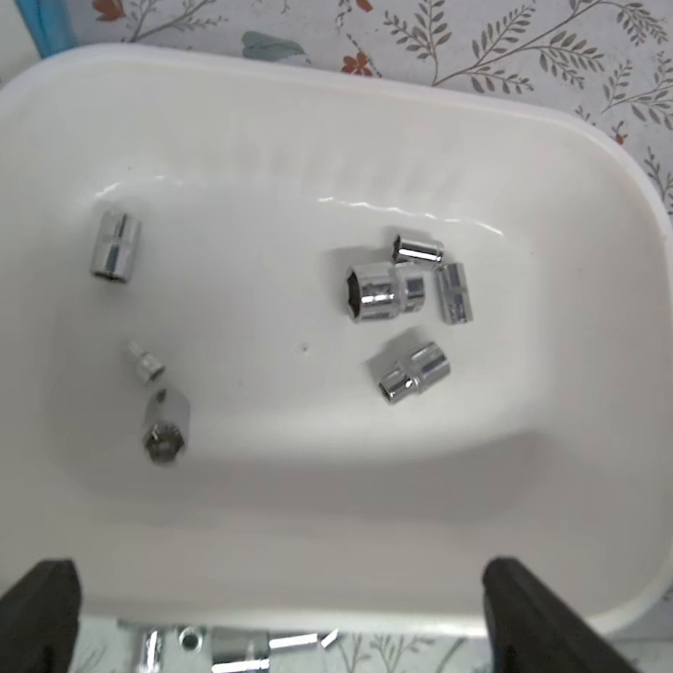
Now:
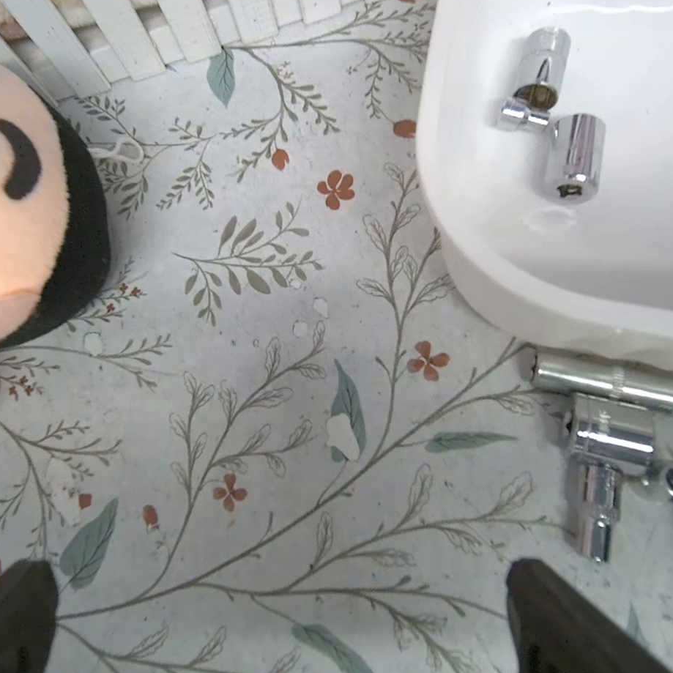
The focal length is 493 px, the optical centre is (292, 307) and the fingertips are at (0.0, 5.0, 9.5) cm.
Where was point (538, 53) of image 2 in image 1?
[106, 240]
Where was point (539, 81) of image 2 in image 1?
[109, 270]
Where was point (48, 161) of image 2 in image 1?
out of view
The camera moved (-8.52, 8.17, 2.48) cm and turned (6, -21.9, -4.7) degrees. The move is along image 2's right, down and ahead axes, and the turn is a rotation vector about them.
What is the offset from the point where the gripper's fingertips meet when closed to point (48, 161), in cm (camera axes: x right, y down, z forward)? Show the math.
Same point in image 1: out of view, so can't triangulate
Depth by eye ≈ 16.7 cm
Right of the camera ≈ -8.2 cm
Down from the camera ≈ -4.6 cm
Offset = (right, down, depth) − fingertips = (-8.2, -4.6, 16.7) − (0.0, 5.0, 9.5) = (-8.2, -9.6, 7.2) cm
Between the fingers? no
